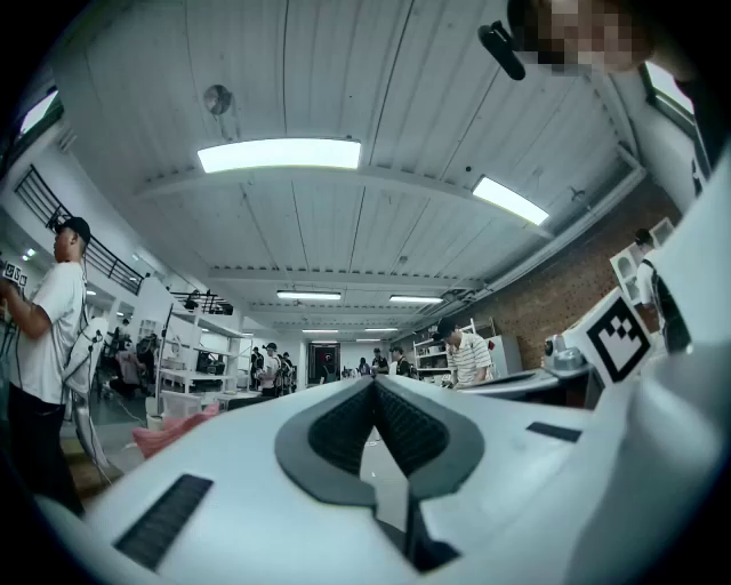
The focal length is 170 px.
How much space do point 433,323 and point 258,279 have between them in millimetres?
4393

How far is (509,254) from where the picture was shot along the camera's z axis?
8.709 ft

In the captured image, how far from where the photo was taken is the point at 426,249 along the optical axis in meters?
2.618

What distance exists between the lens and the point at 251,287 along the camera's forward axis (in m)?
3.387

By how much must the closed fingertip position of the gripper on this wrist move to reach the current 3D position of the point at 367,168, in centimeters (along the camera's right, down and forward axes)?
(-1.4, -113.5, 122.8)

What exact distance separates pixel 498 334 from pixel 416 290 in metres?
2.102

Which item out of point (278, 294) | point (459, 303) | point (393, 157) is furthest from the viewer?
point (459, 303)

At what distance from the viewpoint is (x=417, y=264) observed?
9.858 ft

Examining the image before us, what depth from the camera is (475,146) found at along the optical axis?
114.7cm

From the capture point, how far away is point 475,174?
141.0 cm

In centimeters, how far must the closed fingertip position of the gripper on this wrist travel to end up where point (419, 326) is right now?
501.3

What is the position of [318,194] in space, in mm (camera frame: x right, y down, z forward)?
(-527, -1019, 1654)

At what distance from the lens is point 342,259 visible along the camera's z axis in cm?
277.2

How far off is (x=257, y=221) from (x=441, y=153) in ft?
7.115

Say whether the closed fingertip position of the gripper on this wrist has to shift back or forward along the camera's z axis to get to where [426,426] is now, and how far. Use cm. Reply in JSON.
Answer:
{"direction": "back", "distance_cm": 4.5}

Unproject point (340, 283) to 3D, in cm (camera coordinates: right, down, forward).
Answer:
(-48.3, -12.3, 306.1)

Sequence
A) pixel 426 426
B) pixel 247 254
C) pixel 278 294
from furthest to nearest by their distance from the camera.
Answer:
pixel 278 294 > pixel 247 254 > pixel 426 426

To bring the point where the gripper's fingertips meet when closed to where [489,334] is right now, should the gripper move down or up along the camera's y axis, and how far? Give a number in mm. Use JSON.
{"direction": "down", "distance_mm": 932}

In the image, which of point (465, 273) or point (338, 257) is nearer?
point (338, 257)

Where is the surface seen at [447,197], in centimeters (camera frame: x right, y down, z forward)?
(77.6, -92.0, 148.4)

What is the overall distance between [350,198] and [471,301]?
12.154ft

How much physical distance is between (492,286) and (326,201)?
3.398 m

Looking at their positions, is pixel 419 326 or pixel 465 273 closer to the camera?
pixel 465 273

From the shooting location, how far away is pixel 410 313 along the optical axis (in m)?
4.602

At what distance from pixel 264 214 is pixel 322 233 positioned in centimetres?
77.1

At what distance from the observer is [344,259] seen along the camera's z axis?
2775 millimetres
